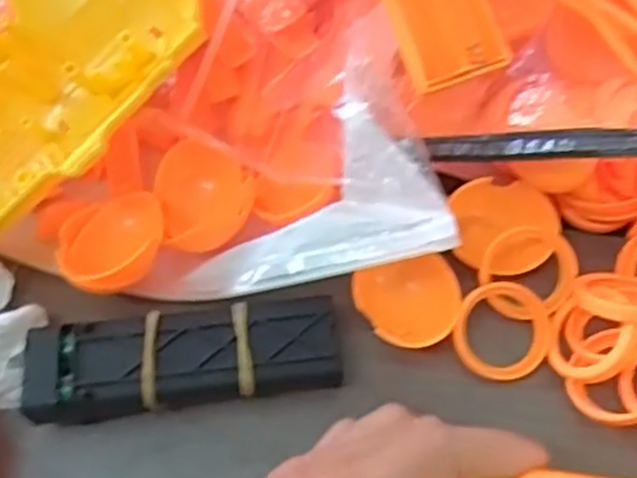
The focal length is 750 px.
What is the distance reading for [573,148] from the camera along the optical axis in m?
0.24

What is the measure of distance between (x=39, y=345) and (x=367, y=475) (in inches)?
5.31

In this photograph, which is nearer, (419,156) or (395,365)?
(419,156)

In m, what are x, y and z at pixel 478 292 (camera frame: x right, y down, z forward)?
(0.059, 0.020, 0.276)

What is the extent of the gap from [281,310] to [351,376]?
0.04 meters

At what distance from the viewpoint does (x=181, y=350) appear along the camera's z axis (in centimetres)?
26.7

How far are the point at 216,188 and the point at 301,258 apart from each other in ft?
0.17

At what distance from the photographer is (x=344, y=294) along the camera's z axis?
281mm

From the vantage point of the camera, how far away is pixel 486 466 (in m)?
0.21

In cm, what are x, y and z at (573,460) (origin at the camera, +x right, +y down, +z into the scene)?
(9.2, 8.0, 26.7)

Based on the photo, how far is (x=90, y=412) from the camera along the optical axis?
0.27 m

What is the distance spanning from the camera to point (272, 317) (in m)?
0.27

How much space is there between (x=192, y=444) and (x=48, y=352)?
60 millimetres

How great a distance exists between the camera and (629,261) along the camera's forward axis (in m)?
0.28

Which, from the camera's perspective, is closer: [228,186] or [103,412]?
[103,412]

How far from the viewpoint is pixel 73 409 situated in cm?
26.2

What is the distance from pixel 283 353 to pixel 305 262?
33mm

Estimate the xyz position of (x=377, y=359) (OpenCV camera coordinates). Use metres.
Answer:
(0.022, 0.045, 0.283)

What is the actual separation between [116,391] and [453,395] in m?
0.12

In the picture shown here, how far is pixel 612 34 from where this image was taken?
241 millimetres

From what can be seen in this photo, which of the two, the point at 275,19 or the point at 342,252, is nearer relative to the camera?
the point at 342,252
